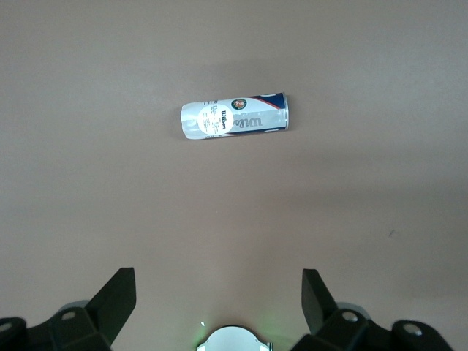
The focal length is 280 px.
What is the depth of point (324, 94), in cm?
60.8
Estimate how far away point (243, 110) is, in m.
0.552
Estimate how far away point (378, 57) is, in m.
0.590
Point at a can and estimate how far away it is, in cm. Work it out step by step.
Pixel: (235, 118)
Endpoints: (181, 122), (288, 111)
Size in the image = sqrt((288 - 181)^2 + (122 - 111)^2) = 108 px
Real size: about 21.2 cm
Depth = focal length * real size / size in the image = 280 * 21.2 / 108 = 55.0 cm
